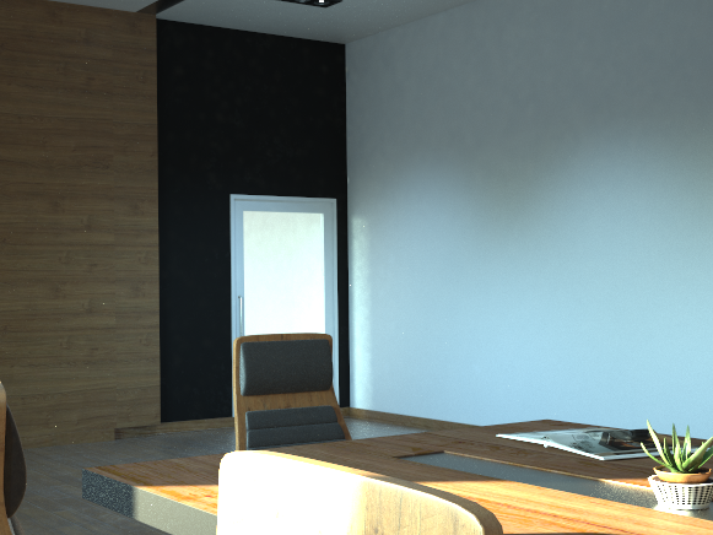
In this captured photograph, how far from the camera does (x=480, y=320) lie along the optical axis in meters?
9.30

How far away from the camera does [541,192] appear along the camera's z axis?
8.73 m

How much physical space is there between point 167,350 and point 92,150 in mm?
1891

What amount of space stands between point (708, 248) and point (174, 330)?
15.1 ft

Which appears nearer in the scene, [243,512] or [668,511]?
[243,512]

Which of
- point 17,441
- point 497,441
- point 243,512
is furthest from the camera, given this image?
point 497,441

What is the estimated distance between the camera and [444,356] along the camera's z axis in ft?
31.7

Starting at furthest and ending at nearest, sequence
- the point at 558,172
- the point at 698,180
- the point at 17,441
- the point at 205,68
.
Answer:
the point at 205,68 > the point at 558,172 > the point at 698,180 > the point at 17,441

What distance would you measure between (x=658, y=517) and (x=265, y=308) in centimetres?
812

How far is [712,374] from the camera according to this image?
748cm

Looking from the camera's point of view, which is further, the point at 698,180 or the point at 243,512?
the point at 698,180

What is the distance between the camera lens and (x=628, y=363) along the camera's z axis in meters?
8.04

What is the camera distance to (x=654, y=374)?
7859mm

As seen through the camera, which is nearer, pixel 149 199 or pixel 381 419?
pixel 149 199

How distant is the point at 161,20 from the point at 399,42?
87.0 inches

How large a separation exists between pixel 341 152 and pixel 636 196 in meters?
3.61

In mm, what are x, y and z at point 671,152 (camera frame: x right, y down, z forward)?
(2192, -800, 7750)

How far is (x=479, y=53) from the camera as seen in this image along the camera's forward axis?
9316mm

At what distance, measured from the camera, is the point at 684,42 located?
7668mm

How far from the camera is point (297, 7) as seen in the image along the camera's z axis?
9.42 m

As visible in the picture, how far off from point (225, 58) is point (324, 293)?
2.46 m

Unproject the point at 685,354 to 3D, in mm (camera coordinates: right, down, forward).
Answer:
(2258, 596, 7652)

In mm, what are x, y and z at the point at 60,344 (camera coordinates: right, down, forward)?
(-2468, 640, 8932)
